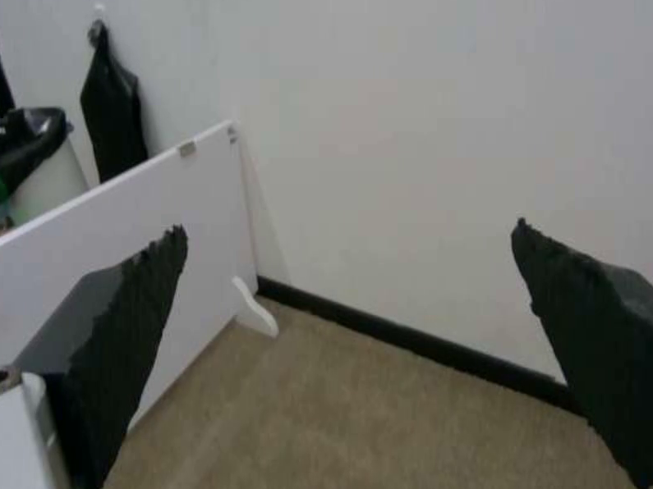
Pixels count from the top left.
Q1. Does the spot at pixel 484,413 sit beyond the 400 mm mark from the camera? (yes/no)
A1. Yes

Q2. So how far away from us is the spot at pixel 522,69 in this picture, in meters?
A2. 0.706 m

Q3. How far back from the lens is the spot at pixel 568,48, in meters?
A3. 0.663 m

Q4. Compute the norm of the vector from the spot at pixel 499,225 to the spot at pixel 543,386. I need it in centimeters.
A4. 30.2 cm

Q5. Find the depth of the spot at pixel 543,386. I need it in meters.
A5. 0.891 m

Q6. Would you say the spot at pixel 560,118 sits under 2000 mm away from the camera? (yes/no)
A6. Yes

